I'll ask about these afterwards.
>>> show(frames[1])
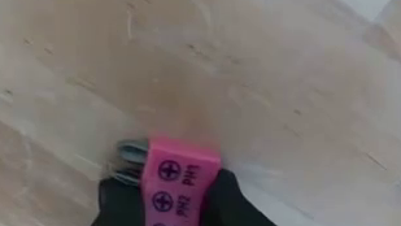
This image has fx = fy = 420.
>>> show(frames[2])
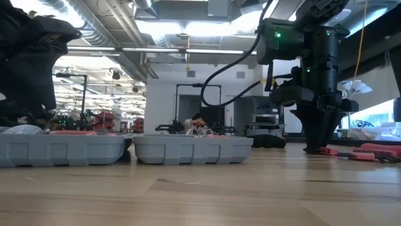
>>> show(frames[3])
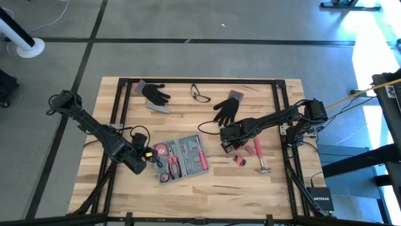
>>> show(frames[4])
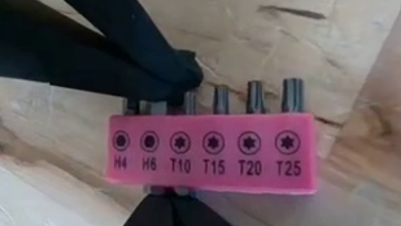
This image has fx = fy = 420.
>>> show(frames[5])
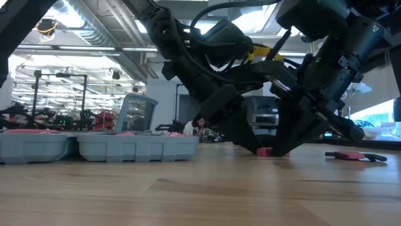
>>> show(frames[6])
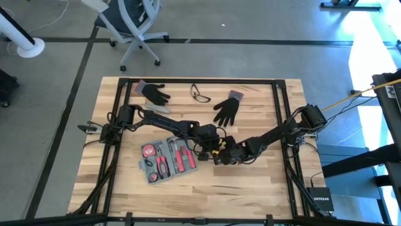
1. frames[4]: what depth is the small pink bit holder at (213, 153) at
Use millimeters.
~98 millimetres
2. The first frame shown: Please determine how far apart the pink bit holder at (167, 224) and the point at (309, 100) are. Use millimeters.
~42 millimetres
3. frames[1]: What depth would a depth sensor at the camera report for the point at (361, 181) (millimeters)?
~104 millimetres
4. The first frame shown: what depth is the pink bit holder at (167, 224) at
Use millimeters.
~97 millimetres
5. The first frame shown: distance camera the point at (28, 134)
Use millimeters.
~89 millimetres
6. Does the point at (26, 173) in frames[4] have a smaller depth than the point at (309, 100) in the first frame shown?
nope
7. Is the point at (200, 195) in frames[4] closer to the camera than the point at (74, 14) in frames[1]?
nope
